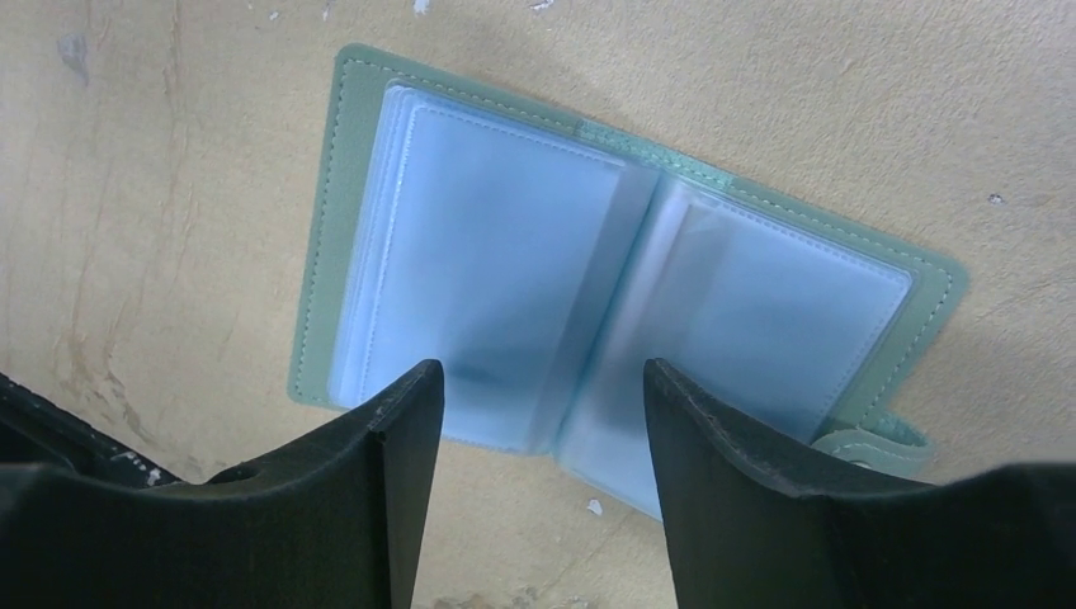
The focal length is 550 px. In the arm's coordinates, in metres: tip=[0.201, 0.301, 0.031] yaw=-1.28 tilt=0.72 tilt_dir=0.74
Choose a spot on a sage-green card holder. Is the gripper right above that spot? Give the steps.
Sage-green card holder: pixel (539, 253)
Going straight down, the gripper lands at: (554, 359)
Offset right in the image ≈ -0.002 m
Offset up in the image ≈ 0.031 m
Image right, in the arm's axes = (cos(yaw), sin(yaw)) = (cos(-1.28), sin(-1.28)) = (0.287, -0.958)
Image up, in the arm's axes = (-sin(yaw), cos(yaw)) = (0.958, 0.287)
Move = offset right × image right + offset up × image up = -0.002 × (0.287, -0.958) + 0.031 × (0.958, 0.287) = (0.029, 0.011) m
Target = tip + move = (0.201, 0.301) + (0.029, 0.011) = (0.230, 0.312) m
Length of the move = √(0.029² + 0.011²) = 0.031 m
Lined up (within 0.02 m)? 0.031 ≥ 0.02, so no
